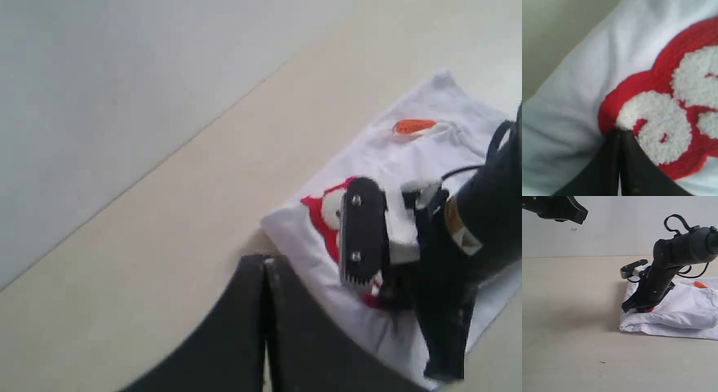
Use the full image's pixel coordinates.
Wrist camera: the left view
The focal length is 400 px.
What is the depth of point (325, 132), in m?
0.545
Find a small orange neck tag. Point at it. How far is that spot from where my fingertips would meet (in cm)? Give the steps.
Where the fingertips would meet: pixel (265, 284), depth ≈ 12.0 cm
Small orange neck tag: pixel (415, 126), depth ≈ 52.5 cm
Forward = object depth − fingertip depth = 52.5 − 12.0 = 40.5 cm
Right of the fingertips ≈ 20.0 cm
Down from the fingertips ≈ -9.8 cm
Total distance = √(forward² + right² + down²) = √(40.5² + 20.0² + (-9.8)²) = 46.2 cm
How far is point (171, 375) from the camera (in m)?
0.063
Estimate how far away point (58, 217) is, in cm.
46.1
